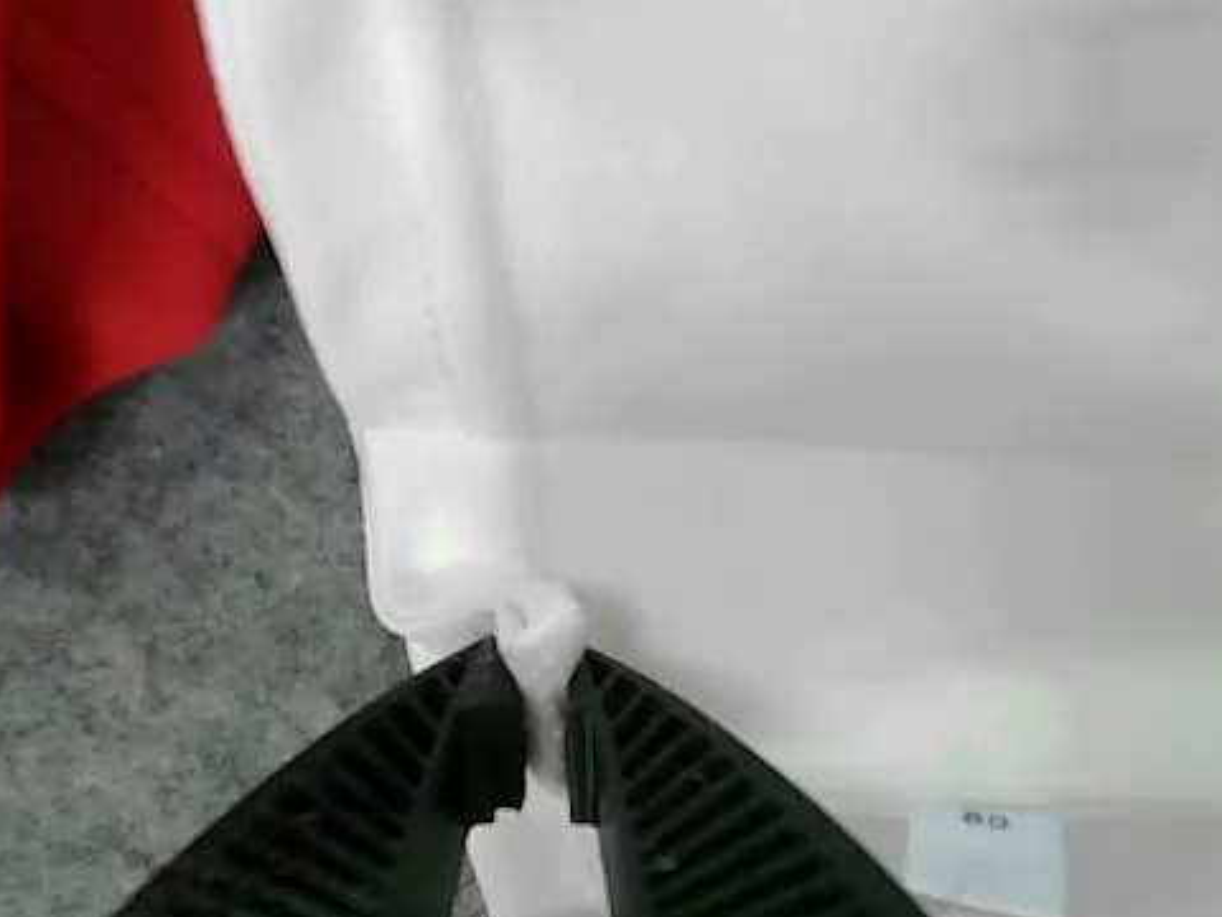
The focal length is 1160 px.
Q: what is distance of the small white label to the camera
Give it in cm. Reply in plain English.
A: The z-distance from the camera to the small white label is 13.6 cm.
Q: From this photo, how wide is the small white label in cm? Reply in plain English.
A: The small white label has a width of 1.2 cm.
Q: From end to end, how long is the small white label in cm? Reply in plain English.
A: The longest measurement of the small white label is around 1.9 cm.
